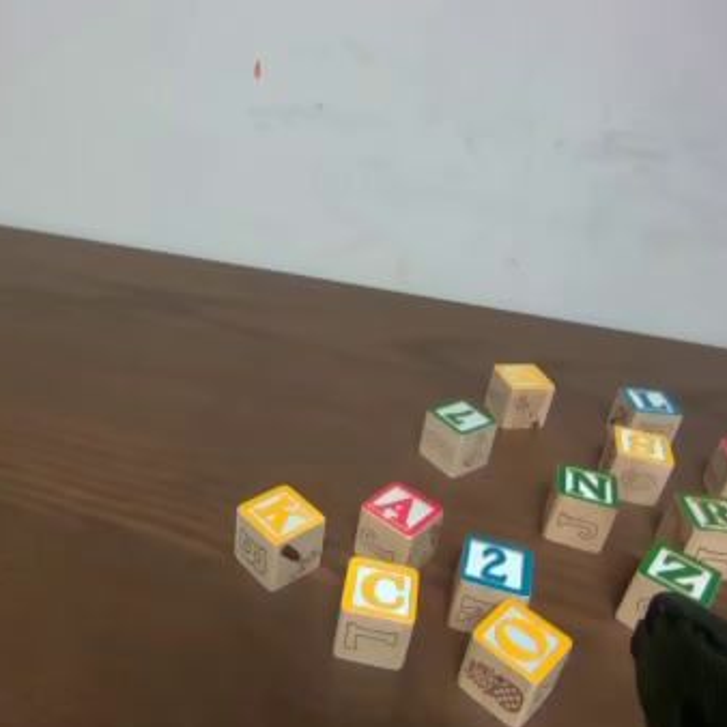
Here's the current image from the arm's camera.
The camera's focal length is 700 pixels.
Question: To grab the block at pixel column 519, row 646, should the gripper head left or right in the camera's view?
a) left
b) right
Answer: b) right

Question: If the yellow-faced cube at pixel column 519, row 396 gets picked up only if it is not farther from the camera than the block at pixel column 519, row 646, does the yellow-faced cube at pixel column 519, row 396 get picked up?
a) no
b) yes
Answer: a) no

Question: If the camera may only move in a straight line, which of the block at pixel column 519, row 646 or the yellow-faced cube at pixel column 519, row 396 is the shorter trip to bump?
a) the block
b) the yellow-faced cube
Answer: a) the block

